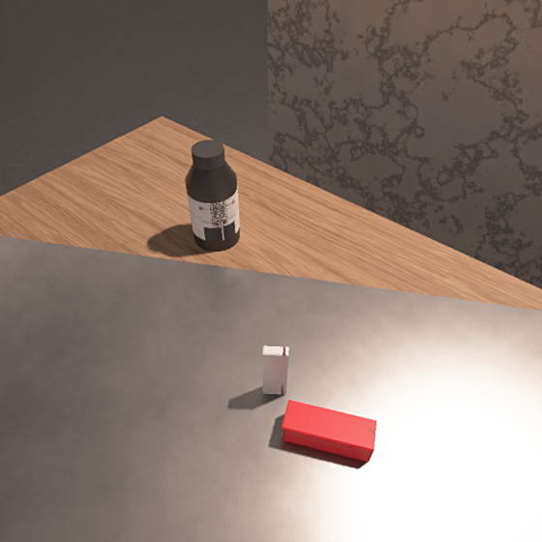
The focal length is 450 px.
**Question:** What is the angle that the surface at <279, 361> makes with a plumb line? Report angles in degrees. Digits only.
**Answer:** 0

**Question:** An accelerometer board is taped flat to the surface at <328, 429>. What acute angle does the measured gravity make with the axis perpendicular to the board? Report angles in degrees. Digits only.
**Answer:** 0

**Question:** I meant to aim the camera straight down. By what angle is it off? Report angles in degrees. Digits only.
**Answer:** 44

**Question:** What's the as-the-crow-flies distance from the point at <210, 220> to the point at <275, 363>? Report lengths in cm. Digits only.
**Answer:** 17

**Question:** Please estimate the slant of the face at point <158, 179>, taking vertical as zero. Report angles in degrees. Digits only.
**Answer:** 90

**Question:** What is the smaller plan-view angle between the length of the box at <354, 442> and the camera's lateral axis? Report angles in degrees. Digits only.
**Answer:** 14

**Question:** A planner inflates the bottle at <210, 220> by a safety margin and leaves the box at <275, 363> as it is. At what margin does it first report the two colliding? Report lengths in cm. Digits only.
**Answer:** 16

